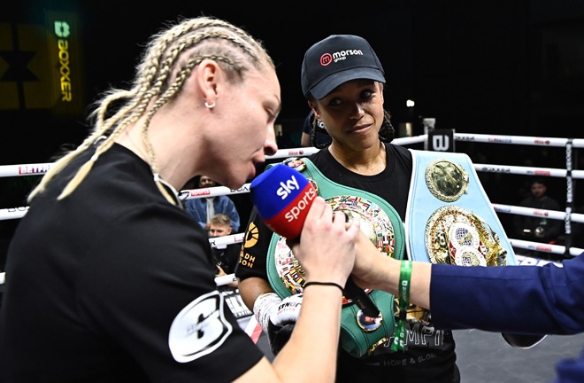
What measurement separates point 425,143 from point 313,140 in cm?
256

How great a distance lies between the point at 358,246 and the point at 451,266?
204 millimetres

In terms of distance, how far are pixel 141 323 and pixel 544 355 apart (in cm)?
258

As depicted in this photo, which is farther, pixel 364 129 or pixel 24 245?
pixel 364 129

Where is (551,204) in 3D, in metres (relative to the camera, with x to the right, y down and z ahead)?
(2.34, 0.12, 5.17)

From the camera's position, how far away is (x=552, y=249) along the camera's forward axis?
3.62m

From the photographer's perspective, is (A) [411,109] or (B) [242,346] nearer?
(B) [242,346]

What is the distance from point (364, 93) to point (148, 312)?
2.92 feet

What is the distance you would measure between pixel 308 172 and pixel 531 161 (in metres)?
5.74

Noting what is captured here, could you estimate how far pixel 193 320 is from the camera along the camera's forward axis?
0.72m

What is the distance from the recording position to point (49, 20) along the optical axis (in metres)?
5.61

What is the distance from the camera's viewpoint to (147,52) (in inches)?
39.0

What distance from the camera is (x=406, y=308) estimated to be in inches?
45.7

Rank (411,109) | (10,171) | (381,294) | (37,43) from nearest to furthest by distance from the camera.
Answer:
(381,294)
(10,171)
(37,43)
(411,109)

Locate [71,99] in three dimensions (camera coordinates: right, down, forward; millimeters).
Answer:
(-2279, -946, 5934)

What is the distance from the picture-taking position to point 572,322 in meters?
1.00

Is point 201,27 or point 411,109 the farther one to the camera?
point 411,109

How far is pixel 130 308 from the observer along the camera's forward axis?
0.69 meters

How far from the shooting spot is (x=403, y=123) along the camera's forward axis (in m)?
8.09

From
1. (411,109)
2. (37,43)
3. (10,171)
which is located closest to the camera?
(10,171)

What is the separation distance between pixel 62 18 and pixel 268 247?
5.24 metres

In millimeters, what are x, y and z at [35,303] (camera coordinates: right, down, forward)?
(-322, 141, 722)

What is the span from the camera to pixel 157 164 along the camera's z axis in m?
0.85
